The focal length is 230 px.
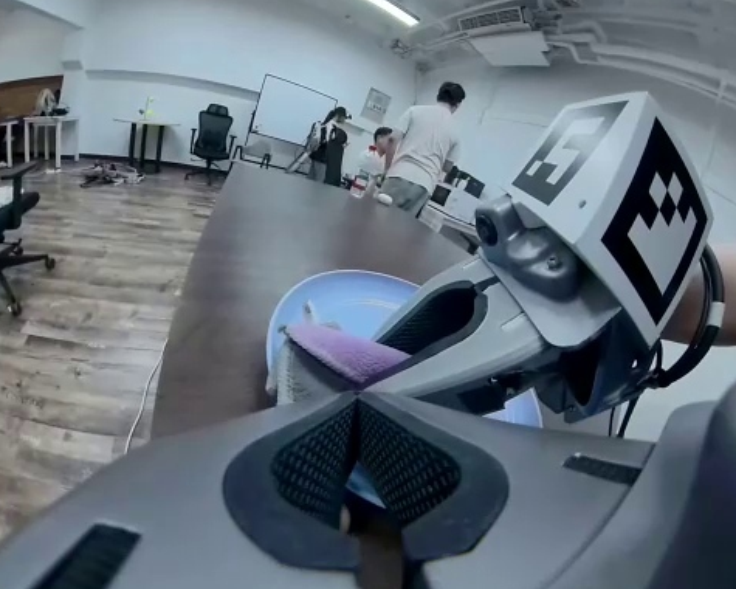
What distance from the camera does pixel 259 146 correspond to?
284.3 cm

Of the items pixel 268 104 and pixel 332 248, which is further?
pixel 268 104

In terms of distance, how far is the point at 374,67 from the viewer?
10.660 feet

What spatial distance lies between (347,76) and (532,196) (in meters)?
4.96

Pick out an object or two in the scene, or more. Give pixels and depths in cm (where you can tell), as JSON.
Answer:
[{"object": "plate", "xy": [321, 306]}, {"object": "cloth", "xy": [346, 351], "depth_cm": 12.8}]

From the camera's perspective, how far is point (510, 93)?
2.31 meters

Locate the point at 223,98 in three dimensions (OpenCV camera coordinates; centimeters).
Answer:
(-233.0, -322.3, 269.2)

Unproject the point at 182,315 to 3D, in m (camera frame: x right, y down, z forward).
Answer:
(-0.157, 0.020, 0.165)

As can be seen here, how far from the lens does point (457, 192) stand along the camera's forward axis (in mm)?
1991

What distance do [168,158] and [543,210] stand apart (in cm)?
496.7

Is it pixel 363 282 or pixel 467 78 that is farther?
pixel 467 78

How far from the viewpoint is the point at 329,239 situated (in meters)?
0.43

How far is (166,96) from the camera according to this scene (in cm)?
221.2

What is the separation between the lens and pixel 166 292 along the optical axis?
1.10 metres

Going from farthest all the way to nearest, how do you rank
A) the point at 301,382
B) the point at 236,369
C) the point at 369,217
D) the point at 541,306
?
the point at 369,217 > the point at 236,369 > the point at 301,382 > the point at 541,306

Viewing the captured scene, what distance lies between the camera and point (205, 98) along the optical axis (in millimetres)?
2555

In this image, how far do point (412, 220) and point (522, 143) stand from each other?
2.59 metres

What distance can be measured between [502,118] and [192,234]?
153.38 inches
